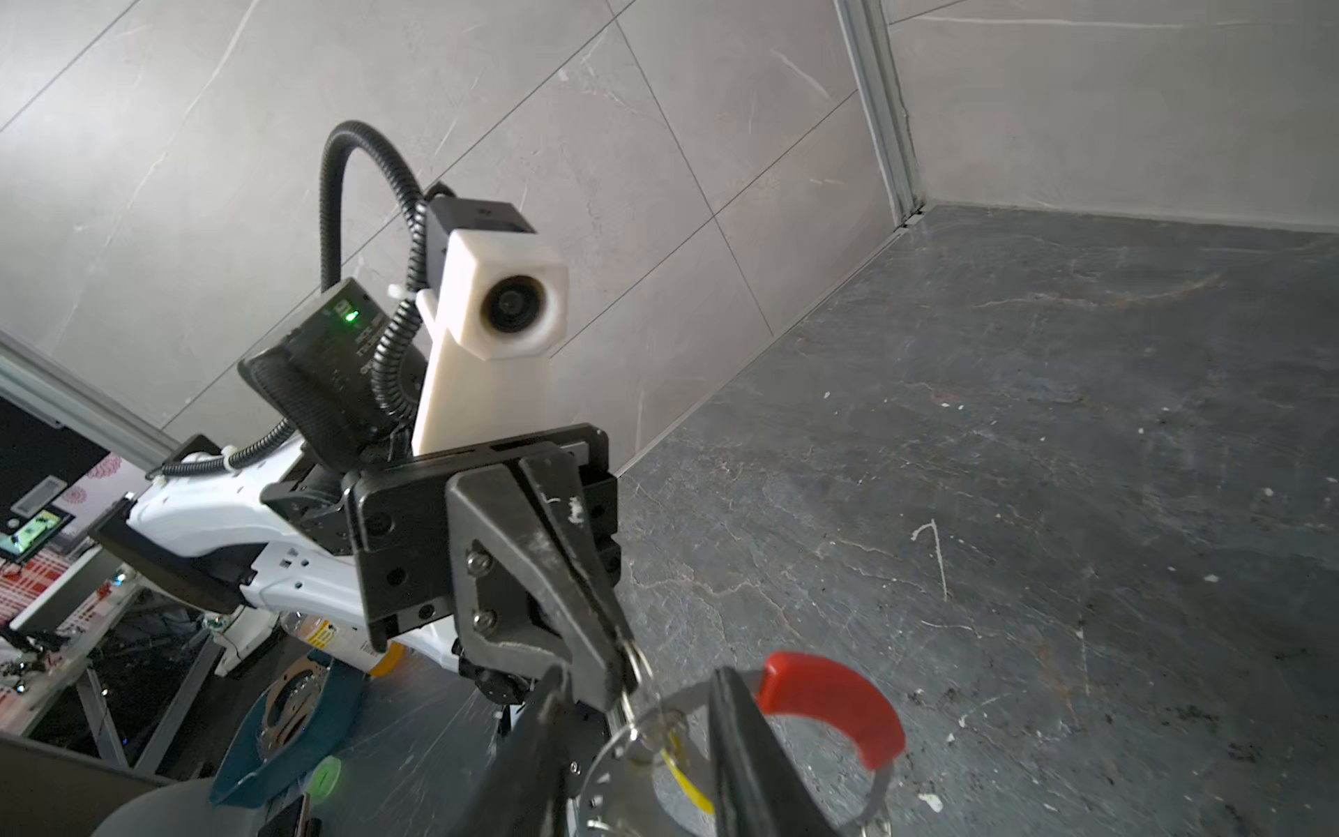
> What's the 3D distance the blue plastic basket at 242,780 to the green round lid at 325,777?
approx. 4.8 inches
